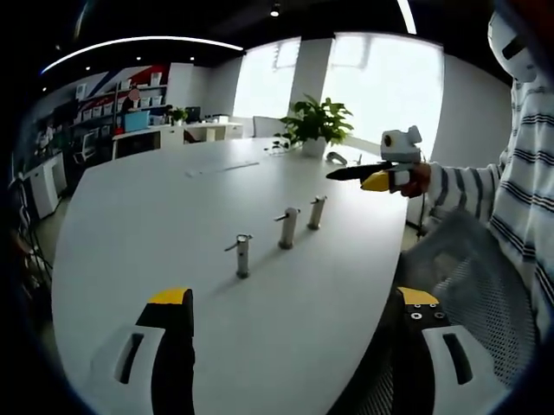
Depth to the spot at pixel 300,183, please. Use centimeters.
57.3
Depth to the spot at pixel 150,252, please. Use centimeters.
21.8
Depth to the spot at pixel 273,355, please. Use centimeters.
14.0
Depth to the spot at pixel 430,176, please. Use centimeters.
27.3
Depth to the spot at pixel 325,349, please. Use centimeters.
15.2
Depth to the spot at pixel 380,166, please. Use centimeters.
31.2
